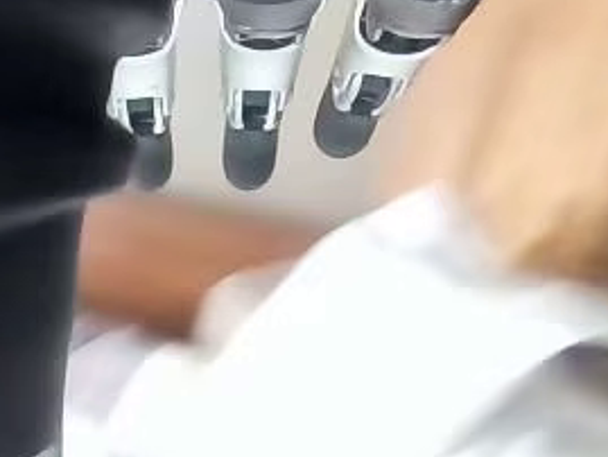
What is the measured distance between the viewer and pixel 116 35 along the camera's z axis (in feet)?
0.20

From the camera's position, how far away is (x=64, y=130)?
57mm

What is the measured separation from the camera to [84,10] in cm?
5.7

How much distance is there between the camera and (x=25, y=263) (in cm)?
5.8

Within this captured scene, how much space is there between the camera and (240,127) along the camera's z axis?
0.626ft

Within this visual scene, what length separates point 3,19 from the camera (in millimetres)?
51

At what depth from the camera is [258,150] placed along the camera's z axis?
202mm
